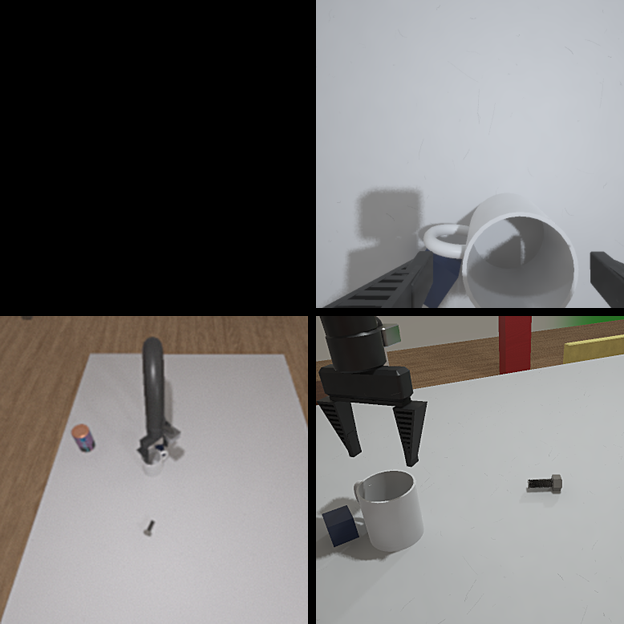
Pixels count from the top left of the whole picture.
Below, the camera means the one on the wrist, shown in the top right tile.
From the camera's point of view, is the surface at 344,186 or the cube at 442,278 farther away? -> the surface at 344,186
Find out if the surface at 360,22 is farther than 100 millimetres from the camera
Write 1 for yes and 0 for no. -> 1
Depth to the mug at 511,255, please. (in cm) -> 24.6 centimetres
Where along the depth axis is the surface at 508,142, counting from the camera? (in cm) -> 25.1 centimetres
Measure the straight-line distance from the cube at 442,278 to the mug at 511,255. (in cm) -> 7.5 centimetres
